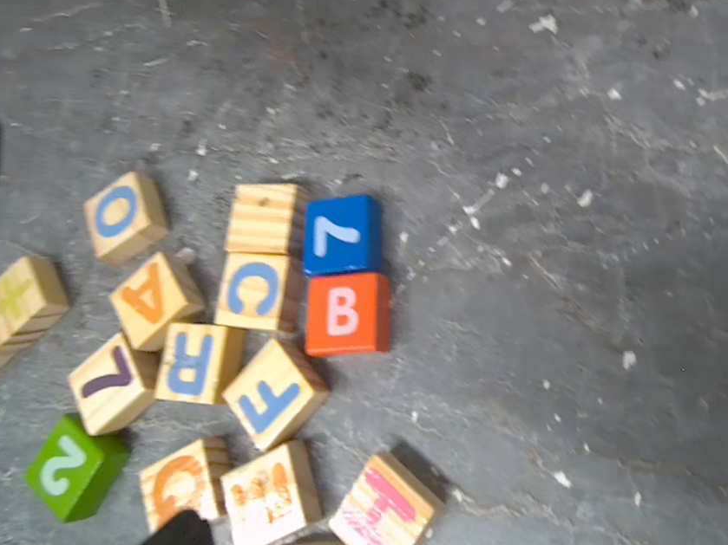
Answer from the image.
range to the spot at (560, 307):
222 millimetres
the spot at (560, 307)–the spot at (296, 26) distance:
189 millimetres
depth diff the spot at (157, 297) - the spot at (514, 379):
60 millimetres
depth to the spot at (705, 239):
202 millimetres
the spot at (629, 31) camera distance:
227 millimetres
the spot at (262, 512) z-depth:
244 millimetres
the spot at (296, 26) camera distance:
302 millimetres
